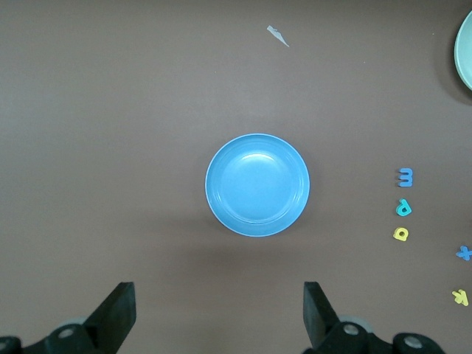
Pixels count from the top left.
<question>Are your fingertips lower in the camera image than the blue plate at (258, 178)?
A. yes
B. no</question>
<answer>A. yes</answer>
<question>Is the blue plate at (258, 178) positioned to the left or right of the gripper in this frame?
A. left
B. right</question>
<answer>B. right</answer>
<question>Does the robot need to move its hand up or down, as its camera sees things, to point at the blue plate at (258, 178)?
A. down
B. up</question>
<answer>B. up</answer>
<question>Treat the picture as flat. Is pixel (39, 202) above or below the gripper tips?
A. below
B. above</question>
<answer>B. above</answer>
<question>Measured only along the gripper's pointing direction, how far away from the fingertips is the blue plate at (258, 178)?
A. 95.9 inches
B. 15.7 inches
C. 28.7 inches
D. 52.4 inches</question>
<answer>B. 15.7 inches</answer>
